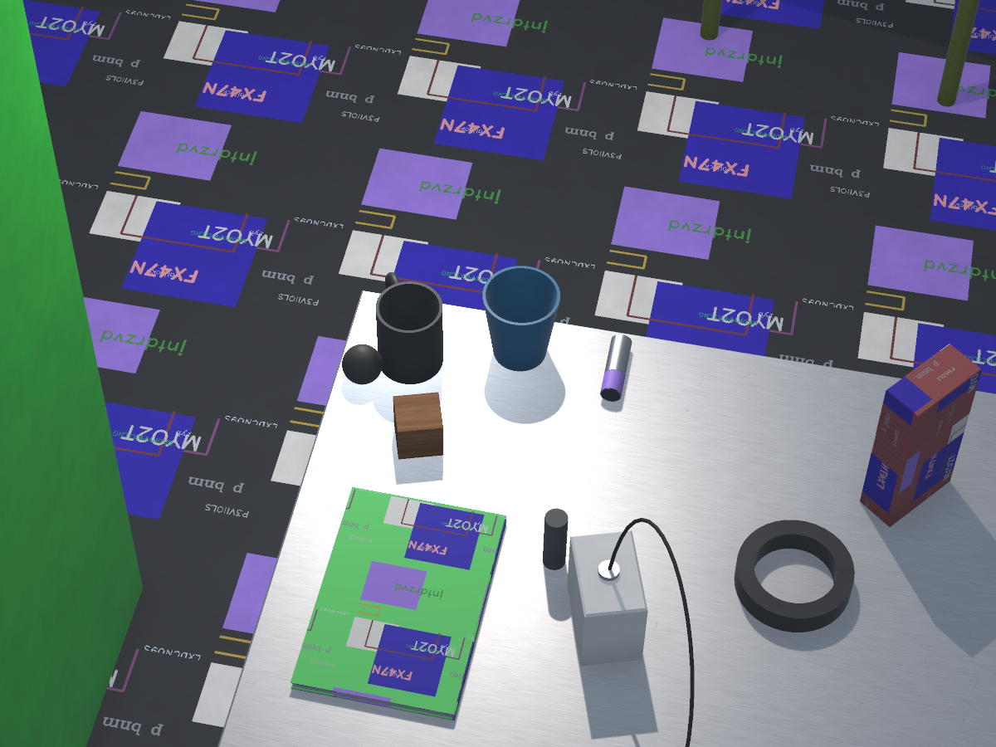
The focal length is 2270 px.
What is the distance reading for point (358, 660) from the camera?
79.84 inches

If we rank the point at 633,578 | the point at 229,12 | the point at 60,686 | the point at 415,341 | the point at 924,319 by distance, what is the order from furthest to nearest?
1. the point at 229,12
2. the point at 924,319
3. the point at 60,686
4. the point at 415,341
5. the point at 633,578

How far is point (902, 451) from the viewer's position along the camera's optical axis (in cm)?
204.9

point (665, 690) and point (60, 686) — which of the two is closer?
point (665, 690)

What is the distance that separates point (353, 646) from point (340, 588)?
0.063 m

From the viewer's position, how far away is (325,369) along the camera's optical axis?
122.24 inches

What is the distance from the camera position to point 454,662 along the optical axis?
2027 millimetres

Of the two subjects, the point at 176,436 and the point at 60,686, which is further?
the point at 176,436

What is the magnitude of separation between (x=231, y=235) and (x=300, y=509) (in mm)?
1178

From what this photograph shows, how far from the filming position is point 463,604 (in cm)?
206.6

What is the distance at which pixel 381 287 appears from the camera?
3.198m

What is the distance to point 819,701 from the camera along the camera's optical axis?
2.019 m

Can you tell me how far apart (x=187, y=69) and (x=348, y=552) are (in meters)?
1.542

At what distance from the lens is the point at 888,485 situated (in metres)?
2.099

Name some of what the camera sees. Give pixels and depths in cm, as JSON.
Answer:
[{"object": "cup", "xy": [520, 315], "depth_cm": 226.3}]

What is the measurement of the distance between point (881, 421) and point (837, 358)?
1084mm

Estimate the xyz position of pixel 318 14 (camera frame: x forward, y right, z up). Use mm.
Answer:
(3546, -281, 562)

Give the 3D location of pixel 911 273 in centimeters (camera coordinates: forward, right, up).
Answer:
(322.5, 58.9, 14.2)
